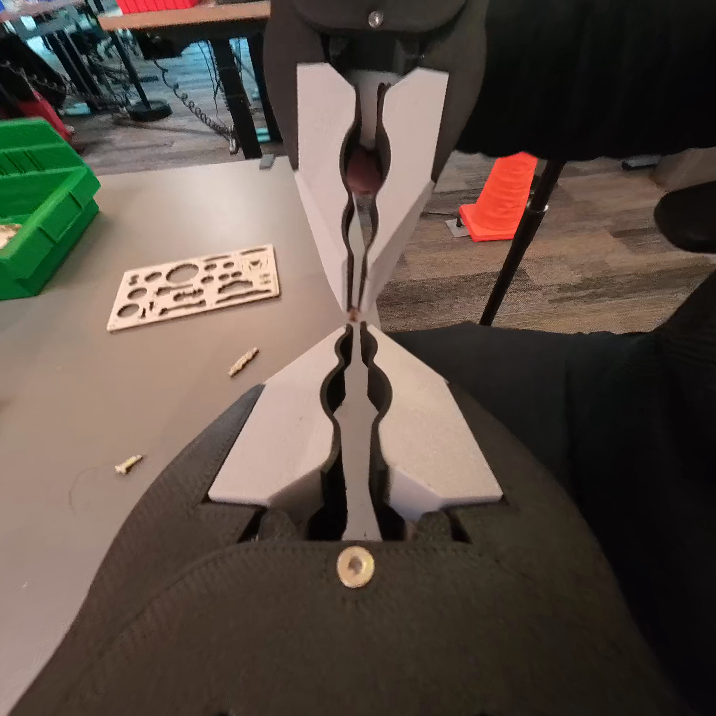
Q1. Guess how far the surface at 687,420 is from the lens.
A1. 14.5 cm

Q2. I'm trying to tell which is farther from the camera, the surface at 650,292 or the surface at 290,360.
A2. The surface at 650,292

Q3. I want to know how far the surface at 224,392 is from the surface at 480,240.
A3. 150.5 cm

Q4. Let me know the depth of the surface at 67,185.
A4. 36.6 cm

